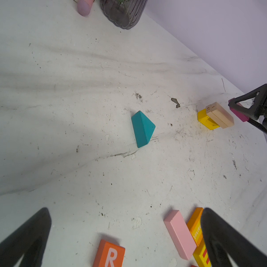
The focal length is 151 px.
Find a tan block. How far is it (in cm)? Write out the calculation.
Location: (220, 116)
Opposite edges: (209, 105), (230, 127)
Span in pixels = √((230 - 209)² + (127 - 105)²) = 30 px
Real span ≈ 8.0 cm
Distance from the camera = focal length × real span / span in pixels = 151 × 8.0 / 30 = 40.3 cm
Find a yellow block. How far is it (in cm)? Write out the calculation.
Location: (206, 120)
Opposite edges: (199, 111), (213, 129)
Span in pixels = √((213 - 199)² + (129 - 111)²) = 23 px
Real span ≈ 6.5 cm
Distance from the camera = focal length × real span / span in pixels = 151 × 6.5 / 23 = 42.7 cm
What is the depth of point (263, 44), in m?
0.553
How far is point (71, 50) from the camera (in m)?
0.269
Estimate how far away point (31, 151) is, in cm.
18.5
